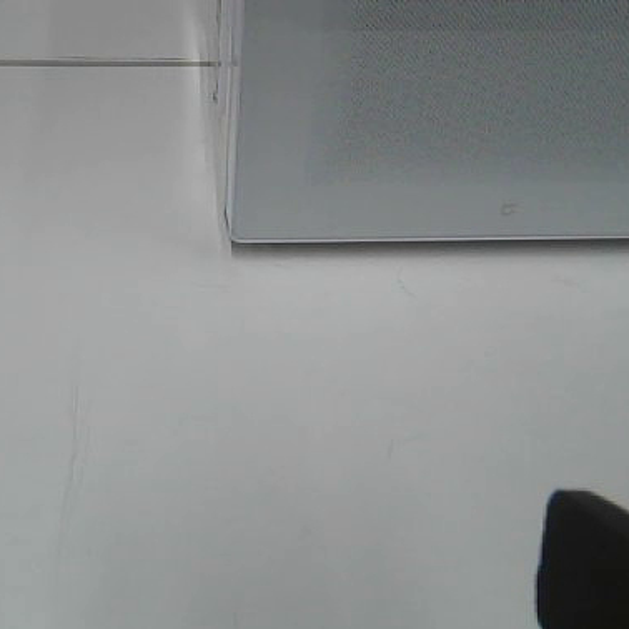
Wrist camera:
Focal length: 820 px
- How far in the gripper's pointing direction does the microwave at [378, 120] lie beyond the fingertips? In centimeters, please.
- around 38.7 centimeters
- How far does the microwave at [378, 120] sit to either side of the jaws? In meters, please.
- right: 0.099 meters
